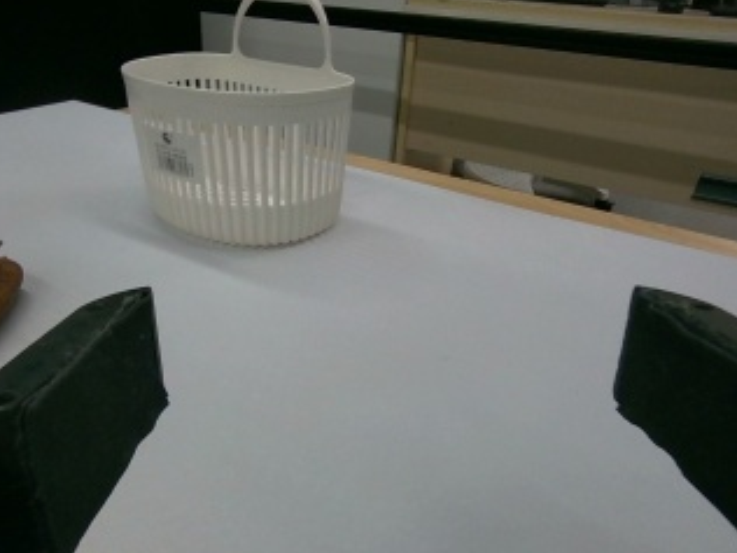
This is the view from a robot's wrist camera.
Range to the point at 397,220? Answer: About 38.7 cm.
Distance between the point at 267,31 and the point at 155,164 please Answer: About 144.4 cm.
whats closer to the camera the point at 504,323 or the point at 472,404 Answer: The point at 472,404.
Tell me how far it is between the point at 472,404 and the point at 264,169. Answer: About 17.9 cm.
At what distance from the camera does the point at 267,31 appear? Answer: About 157.0 cm.
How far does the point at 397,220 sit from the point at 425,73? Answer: About 118.7 cm.
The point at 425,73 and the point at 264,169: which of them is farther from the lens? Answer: The point at 425,73.
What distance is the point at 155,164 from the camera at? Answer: About 31.9 cm.
